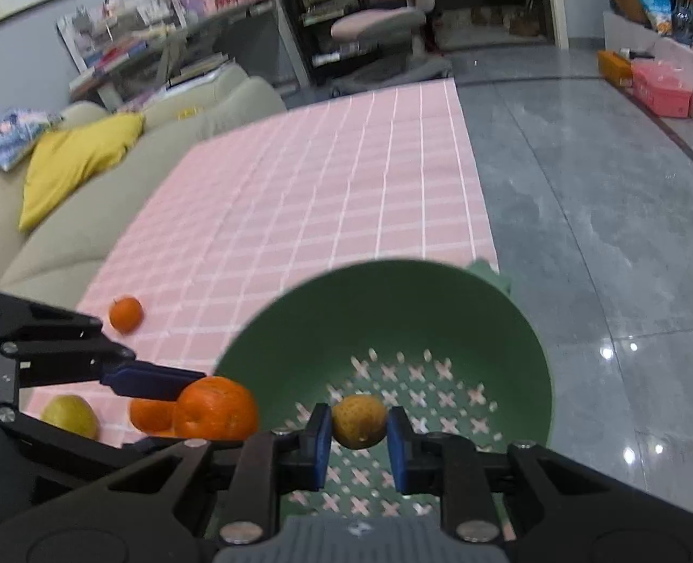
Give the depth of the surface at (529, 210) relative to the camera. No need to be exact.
about 100 centimeters
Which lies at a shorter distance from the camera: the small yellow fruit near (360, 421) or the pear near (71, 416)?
the small yellow fruit
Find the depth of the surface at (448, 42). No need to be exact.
about 254 centimeters
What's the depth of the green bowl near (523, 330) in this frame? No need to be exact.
about 20 centimeters
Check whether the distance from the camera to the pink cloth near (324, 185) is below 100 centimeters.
yep
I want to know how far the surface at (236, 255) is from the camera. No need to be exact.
about 48 centimeters
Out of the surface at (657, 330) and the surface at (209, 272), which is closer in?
the surface at (209, 272)
